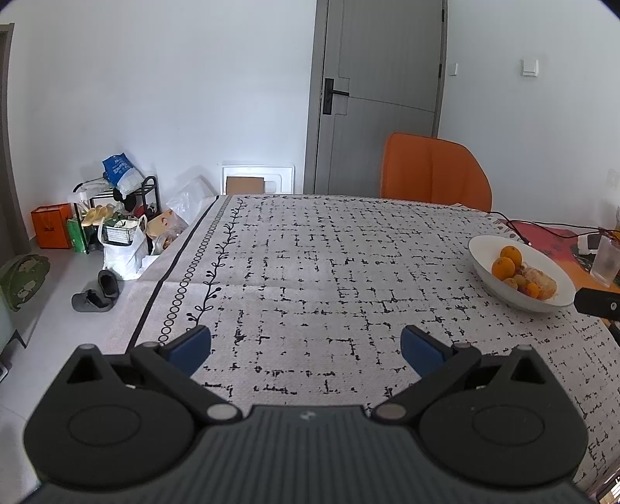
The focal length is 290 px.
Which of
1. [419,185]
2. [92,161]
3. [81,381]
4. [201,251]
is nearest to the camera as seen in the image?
[81,381]

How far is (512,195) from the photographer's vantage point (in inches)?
42.09

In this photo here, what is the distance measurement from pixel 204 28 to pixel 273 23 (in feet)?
1.410

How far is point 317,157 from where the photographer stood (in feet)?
5.724

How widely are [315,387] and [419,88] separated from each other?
6.377 feet

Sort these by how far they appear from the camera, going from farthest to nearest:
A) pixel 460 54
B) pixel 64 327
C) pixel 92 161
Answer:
pixel 92 161 > pixel 460 54 > pixel 64 327

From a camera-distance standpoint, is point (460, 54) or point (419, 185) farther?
point (460, 54)

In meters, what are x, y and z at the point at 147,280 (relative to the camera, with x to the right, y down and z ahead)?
(-0.201, 0.026, 0.322)

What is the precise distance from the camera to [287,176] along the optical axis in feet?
5.850

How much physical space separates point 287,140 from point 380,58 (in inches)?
32.14

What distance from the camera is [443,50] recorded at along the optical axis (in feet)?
4.560

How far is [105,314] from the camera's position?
1233 mm

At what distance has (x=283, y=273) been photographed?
36.0 cm

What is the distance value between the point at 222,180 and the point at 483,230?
1.575 m

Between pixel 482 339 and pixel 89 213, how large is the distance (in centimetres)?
220.7

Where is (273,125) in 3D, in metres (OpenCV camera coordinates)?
(-0.210, -0.820, 1.633)

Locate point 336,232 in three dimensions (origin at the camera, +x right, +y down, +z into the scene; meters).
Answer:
(0.047, -0.045, 0.481)

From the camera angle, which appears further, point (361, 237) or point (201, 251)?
point (361, 237)

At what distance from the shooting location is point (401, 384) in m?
0.225

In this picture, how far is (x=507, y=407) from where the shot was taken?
52mm

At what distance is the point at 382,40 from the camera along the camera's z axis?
1381mm

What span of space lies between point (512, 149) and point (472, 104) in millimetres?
441

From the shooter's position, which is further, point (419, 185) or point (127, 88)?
point (127, 88)
